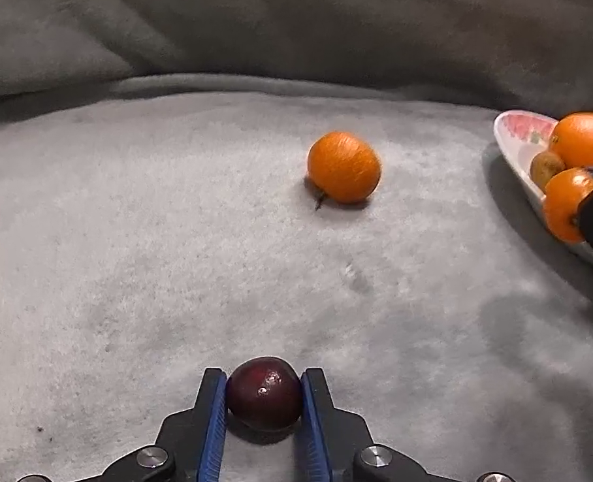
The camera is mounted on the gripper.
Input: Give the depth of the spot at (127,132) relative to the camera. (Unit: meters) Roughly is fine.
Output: 0.23 m
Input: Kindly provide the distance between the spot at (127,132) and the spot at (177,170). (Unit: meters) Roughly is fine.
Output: 0.06 m
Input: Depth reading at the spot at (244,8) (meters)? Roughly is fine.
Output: 0.24 m
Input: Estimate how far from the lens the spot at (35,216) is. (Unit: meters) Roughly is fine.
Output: 0.17 m
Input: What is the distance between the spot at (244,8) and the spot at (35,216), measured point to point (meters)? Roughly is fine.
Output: 0.19 m
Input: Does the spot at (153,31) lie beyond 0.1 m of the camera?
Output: Yes
